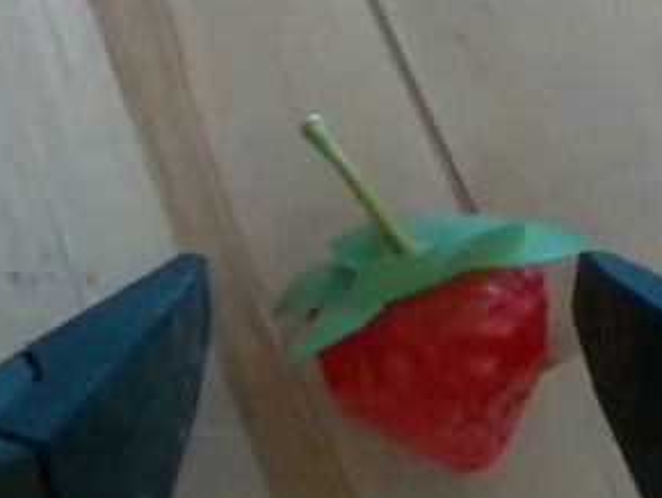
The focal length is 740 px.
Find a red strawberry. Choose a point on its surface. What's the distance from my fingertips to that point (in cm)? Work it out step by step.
Where the fingertips would meet: pixel (404, 297), depth ≈ 10.9 cm
Red strawberry: pixel (439, 359), depth ≈ 9.4 cm
Forward = object depth - fingertip depth = 9.4 - 10.9 = -1.5 cm
Right of the fingertips ≈ 0.3 cm
Down from the fingertips ≈ 0.5 cm
Distance = √(forward² + right² + down²) = √((-1.5)² + 0.3² + 0.5²) = 1.6 cm
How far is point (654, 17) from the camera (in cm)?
13.4
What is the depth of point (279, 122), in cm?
11.8
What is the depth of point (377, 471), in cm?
10.7
